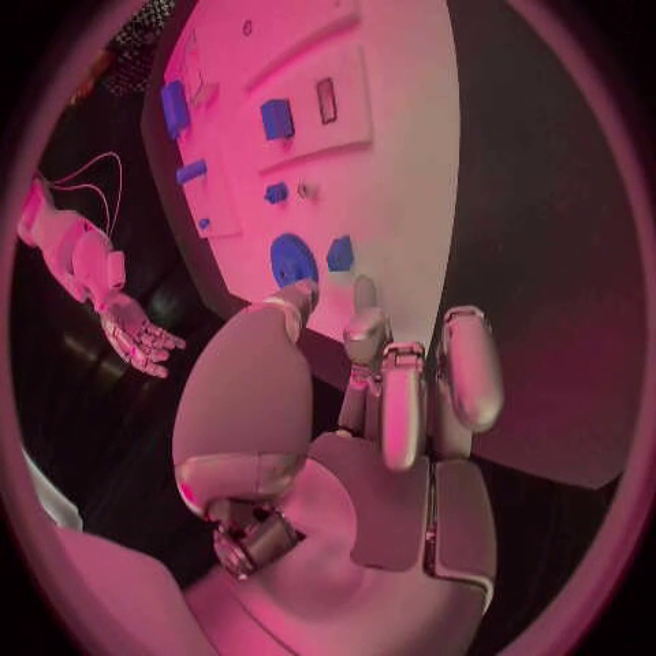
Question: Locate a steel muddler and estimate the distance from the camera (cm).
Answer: I can't find the steel muddler in this picture.

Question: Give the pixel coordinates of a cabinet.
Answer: I can't see the cabinet here.

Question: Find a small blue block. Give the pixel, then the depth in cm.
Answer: (339,252), 13 cm

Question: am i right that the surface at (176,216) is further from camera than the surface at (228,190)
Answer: yes

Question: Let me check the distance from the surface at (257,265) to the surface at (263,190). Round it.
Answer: About 10 cm apart.

